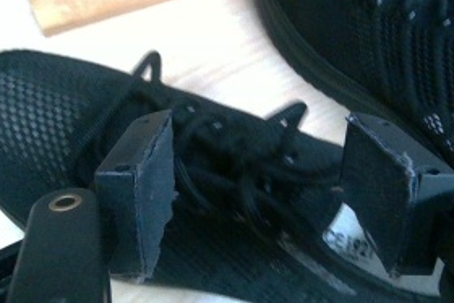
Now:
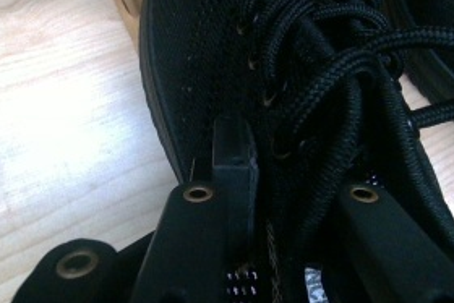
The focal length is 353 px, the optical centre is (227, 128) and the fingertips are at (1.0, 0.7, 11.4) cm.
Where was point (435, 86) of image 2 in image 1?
[295, 55]
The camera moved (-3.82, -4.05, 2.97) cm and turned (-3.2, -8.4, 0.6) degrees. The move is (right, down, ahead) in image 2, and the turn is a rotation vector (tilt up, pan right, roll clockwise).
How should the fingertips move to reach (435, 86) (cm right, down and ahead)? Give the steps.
Same point in image 1: (295, 55)
Lens distortion: small
Corrected for the turn = (295, 55) rotated by (3.2, 8.4, -0.6) degrees = (351, 30)
Shift in x = 351 - 435 = -84 px
Pixels from centre = 351 - 227 = 124 px
Depth = (focal length × move right - pixels from centre × move ahead) / shift = (353 × (-3.82) - 124 × 2.97) / (-84) = (-1348.46 - 368.28) / (-84) = -1716.74 / (-84) = 20.4 cm
Right of the camera = (x - centre x) × depth / focal length = (435 - 227) × 20.4 / 353 = 12.0 cm
Down from the camera = (y - centre y) × depth / focal length = (86 - 128) × 20.4 / 353 = -2.4 cm
From the fingertips = (right, down, depth) - fingertips = (12.0, -2.4, 20.4) - (1.0, 0.7, 11.4) = (11.0, -3.1, 9.0) cm
Between the fingers? no
